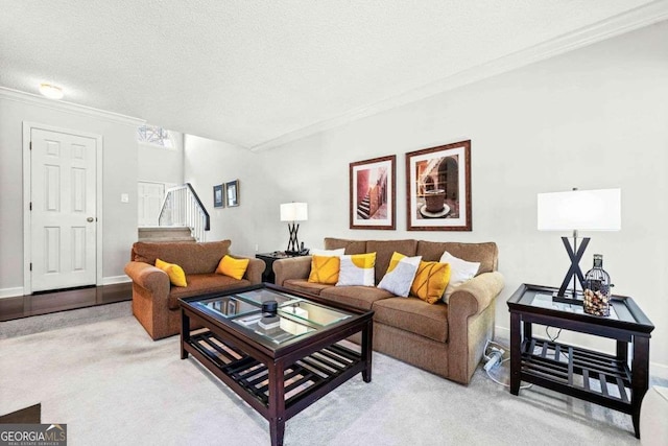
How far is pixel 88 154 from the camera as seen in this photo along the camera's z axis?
4.15 meters

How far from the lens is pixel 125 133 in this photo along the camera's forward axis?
4.46 metres

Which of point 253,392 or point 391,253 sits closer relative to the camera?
point 253,392

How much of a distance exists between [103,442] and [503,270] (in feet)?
9.39

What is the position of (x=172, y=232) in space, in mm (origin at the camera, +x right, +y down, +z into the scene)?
(-3369, 196, 6078)

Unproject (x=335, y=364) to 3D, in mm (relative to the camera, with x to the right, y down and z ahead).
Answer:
(10, 892, 1842)

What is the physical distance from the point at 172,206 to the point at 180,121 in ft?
13.2

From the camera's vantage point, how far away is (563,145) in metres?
2.26

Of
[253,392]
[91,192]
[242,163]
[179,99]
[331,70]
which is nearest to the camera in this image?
[253,392]

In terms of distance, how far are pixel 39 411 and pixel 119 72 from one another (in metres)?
2.76

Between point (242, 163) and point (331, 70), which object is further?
point (242, 163)

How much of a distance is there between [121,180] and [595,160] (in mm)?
5671

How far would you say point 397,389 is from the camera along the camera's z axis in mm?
1804

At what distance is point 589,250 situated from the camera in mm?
2145

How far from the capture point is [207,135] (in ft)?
15.3

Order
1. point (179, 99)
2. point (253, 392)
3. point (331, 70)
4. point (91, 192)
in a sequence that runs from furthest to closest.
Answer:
1. point (91, 192)
2. point (179, 99)
3. point (331, 70)
4. point (253, 392)

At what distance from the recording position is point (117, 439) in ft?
4.47

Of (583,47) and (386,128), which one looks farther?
(386,128)

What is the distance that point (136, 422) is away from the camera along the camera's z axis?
4.84ft

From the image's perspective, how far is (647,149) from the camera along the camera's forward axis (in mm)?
1953

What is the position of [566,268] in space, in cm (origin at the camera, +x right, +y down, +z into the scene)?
(178, 35, 223)

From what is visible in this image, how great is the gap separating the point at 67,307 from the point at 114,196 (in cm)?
186

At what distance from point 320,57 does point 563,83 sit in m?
1.94
